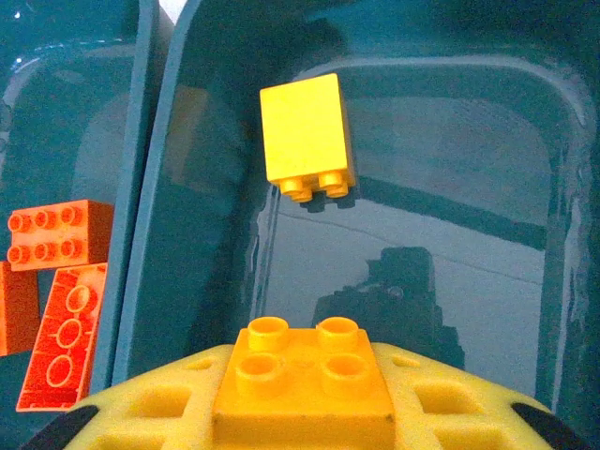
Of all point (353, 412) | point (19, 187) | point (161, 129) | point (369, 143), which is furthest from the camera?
point (19, 187)

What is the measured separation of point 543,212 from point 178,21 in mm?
155

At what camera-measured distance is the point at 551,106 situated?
0.147 m

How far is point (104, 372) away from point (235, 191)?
8.5 centimetres

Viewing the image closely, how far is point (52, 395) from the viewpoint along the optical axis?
0.156 m

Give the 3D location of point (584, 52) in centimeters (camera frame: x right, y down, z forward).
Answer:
(10.7, -6.4, 13.5)

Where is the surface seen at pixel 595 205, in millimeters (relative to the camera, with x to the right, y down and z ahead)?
(113, -8, 138)

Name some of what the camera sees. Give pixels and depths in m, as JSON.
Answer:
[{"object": "yellow brick", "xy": [305, 380], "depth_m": 0.072}]

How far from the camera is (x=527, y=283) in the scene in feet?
0.479

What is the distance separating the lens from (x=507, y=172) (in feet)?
0.498

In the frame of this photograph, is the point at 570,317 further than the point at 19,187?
No

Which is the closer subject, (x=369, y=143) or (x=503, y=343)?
(x=503, y=343)

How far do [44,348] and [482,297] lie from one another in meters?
0.193

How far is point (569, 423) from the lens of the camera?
131 millimetres

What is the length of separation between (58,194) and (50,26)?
0.297 ft

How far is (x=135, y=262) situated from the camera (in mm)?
117

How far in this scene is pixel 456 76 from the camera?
0.517 feet

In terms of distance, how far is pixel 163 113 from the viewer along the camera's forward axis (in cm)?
12.1
